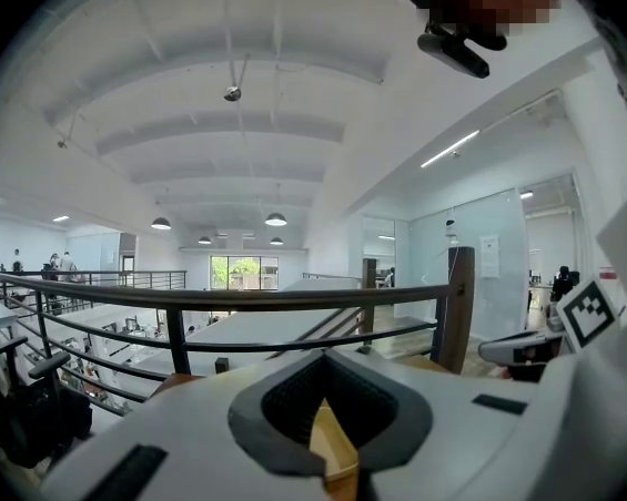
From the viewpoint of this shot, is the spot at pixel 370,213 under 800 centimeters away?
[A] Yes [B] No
A
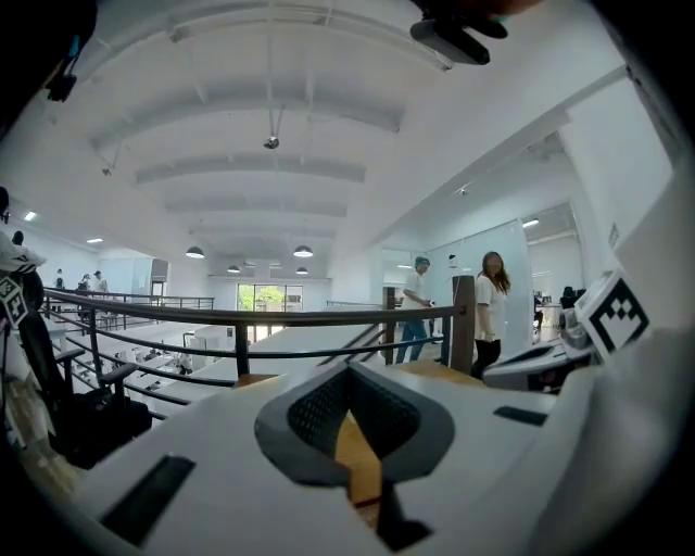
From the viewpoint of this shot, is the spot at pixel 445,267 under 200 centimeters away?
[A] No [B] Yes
A
